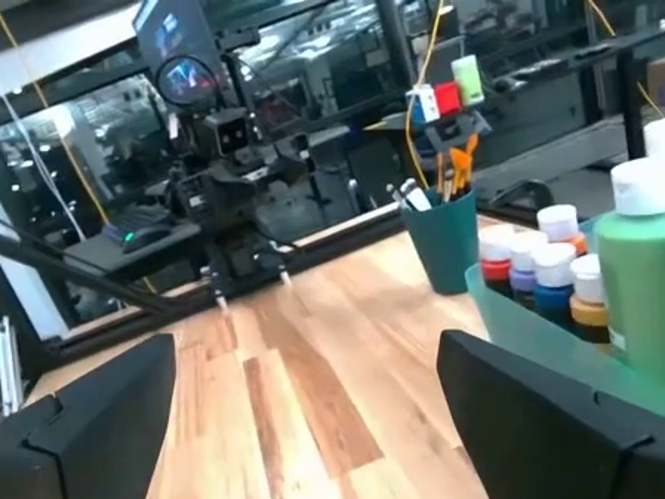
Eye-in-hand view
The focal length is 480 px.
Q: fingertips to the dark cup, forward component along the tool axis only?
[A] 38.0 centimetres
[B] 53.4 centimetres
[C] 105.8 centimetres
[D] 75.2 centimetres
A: A
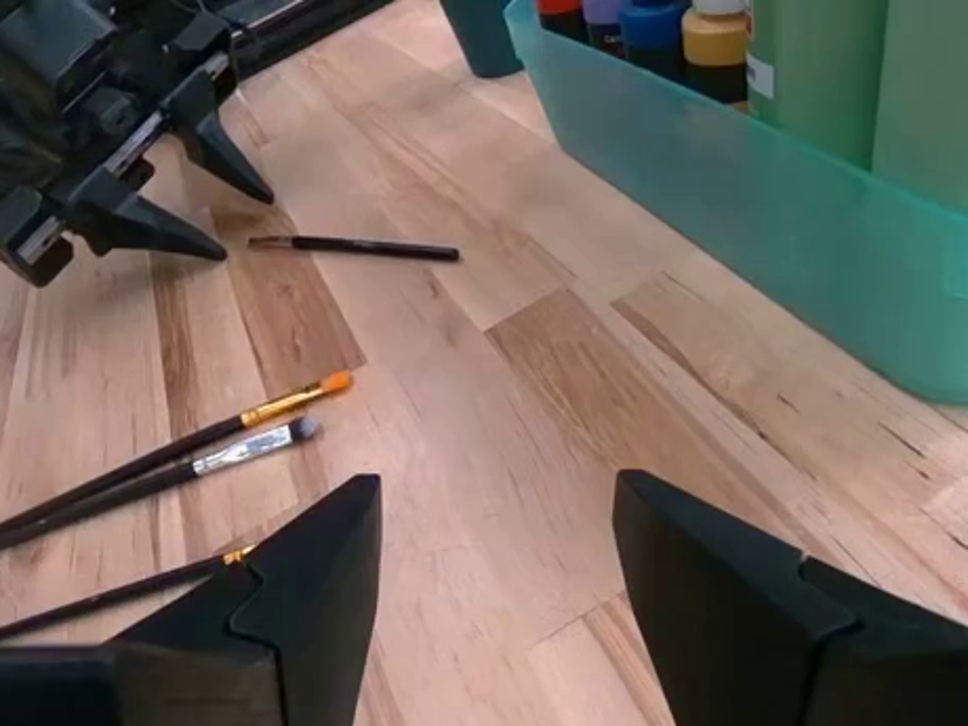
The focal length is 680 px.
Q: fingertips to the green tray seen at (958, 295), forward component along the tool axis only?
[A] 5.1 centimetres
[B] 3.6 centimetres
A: A
